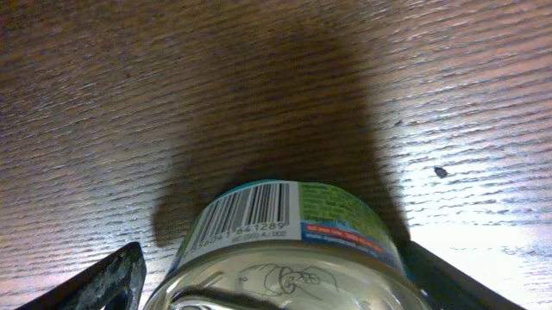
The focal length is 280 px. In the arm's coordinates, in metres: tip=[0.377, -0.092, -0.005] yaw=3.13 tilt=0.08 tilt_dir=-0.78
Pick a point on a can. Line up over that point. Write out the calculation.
Can: pixel (288, 248)
Spot straight below the gripper: (273, 247)
Offset right in the picture: about 0.005 m
Offset up in the picture: about 0.026 m
Picture right, in the arm's axes = (cos(yaw), sin(yaw)) = (cos(3.13), sin(3.13)) = (-1.000, 0.012)
Picture up, in the arm's axes = (-sin(yaw), cos(yaw)) = (-0.012, -1.000)
Move = offset right * picture right + offset up * picture up = 0.005 * (-1.000, 0.012) + 0.026 * (-0.012, -1.000) = (-0.005, -0.026) m
Target = tip + move = (0.377, -0.092) + (-0.005, -0.026) = (0.372, -0.118) m
Distance to move = sqrt((-0.005)^2 + (-0.026)^2) = 0.026 m
Lined up before moving (within 0.02 m)? 0.026 >= 0.02, so no
